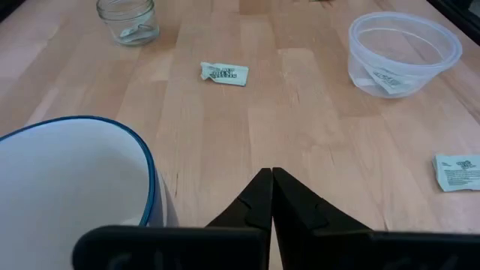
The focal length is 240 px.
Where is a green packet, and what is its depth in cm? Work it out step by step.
Pixel: (229, 74)
Edges: (201, 71), (247, 76)
Size in pixels = √((247 − 201)² + (76 − 71)²) = 46 px
Real size ≈ 5.6 cm
Distance = focal length × real size ÷ size in pixels = 240 × 5.6 ÷ 46 = 29.2 cm
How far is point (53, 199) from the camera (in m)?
0.13
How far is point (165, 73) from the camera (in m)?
0.30
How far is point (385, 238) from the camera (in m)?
0.03
